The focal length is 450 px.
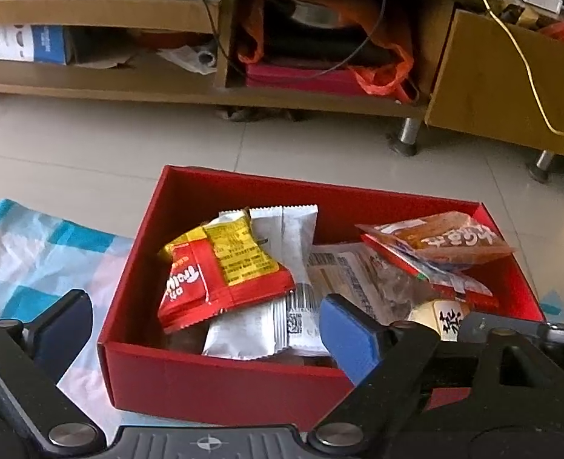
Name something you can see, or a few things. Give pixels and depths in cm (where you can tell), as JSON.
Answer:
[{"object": "white pack", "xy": [271, 302], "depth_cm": 25.0}, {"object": "blue-and-white checked cloth", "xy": [10, 266], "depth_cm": 31.7}, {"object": "orange pack", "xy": [440, 239], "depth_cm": 28.7}, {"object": "red box", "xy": [222, 384], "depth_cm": 22.6}, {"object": "red-and-yellow pack", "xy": [222, 272], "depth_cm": 25.3}, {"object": "long wooden TV stand", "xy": [149, 30]}]

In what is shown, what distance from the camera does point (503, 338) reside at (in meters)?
0.097

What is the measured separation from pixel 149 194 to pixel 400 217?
52.9 cm

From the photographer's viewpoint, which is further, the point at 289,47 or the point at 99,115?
the point at 99,115

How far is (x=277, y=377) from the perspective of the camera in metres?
0.221

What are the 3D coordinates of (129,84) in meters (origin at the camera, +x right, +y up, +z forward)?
(-0.296, 0.286, 0.824)

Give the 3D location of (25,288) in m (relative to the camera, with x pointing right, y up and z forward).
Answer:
(-0.193, -0.049, 0.304)

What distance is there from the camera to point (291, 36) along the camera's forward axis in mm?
804

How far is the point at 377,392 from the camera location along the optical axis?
0.077 m

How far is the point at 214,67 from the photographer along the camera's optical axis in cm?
86.8

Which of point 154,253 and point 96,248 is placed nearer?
point 154,253

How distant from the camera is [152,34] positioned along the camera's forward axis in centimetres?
90.7

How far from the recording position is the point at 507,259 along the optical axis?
1.076ft

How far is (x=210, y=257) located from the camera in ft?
0.843

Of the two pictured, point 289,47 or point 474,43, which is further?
point 289,47

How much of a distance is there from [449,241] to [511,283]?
0.084 m

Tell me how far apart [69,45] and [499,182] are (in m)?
0.997

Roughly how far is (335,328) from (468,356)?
48 millimetres
